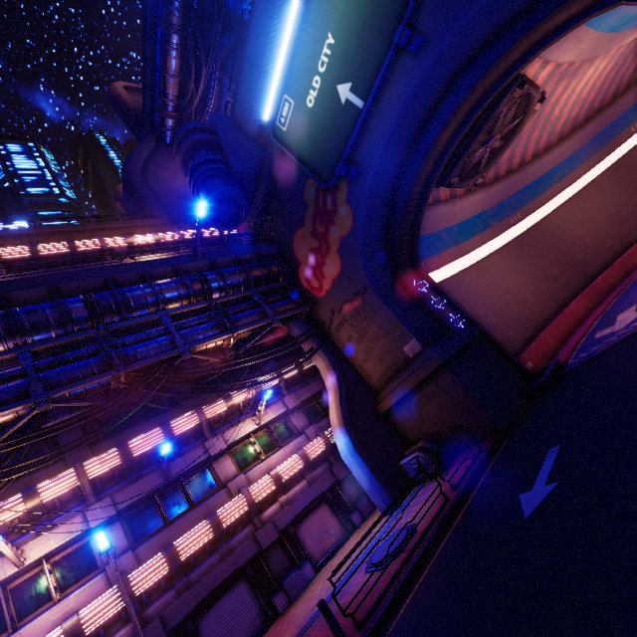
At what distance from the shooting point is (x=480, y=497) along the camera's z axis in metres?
9.69

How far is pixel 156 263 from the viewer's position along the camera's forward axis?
15.6m

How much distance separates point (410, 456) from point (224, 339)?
10.5m

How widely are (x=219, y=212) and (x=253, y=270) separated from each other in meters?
3.76

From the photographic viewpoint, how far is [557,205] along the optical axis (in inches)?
1137

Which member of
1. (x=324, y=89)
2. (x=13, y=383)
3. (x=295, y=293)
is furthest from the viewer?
(x=295, y=293)

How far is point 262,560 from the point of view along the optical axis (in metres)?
13.9

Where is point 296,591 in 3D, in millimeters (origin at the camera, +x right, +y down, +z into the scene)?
(-942, 11493, 13398)

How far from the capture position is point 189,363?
1831cm

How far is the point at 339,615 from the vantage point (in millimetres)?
9039

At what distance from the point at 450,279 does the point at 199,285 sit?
15.9 metres

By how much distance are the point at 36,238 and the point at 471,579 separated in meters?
28.9

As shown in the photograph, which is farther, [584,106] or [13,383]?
[584,106]

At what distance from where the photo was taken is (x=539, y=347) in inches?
746

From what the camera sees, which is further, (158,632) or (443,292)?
(443,292)

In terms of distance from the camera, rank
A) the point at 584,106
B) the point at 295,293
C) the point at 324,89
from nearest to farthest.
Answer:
the point at 324,89, the point at 295,293, the point at 584,106

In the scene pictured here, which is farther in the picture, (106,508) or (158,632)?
(106,508)

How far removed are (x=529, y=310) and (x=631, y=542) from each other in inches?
799

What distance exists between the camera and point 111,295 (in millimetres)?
13914

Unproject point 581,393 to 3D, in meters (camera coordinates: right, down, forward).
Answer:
(9.11, 2.60, 11.02)

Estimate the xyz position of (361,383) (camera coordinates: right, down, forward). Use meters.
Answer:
(2.48, 3.73, 18.22)

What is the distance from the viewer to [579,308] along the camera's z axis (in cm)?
2230

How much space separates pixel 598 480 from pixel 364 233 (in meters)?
12.8
